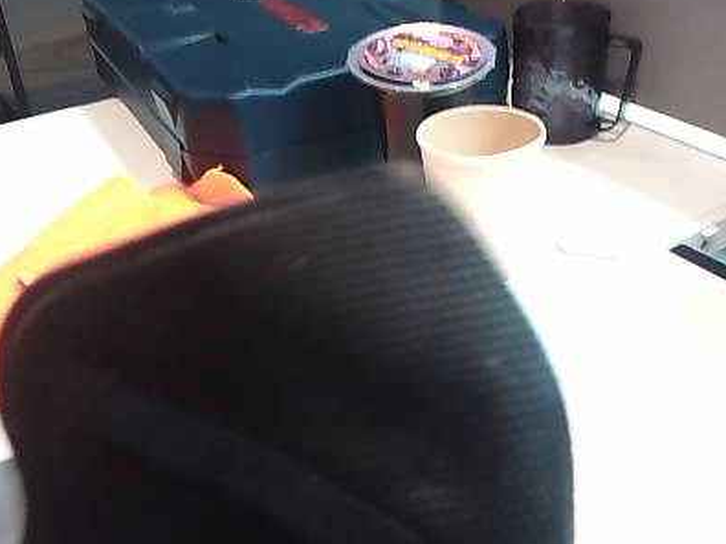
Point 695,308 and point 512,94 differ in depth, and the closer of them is point 695,308.
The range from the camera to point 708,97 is 609 mm.
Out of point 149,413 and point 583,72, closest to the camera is point 149,413.
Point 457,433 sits 90 mm from the camera.
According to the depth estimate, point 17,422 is 104 mm from the camera.
